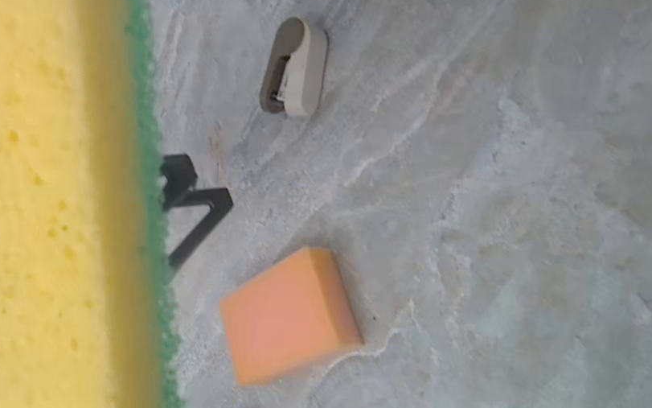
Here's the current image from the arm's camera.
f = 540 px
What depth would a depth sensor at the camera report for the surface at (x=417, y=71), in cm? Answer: 41.5
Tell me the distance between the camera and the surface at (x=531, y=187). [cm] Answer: 36.6
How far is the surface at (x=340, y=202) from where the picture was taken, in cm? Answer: 43.5
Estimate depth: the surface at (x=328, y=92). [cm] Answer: 45.4
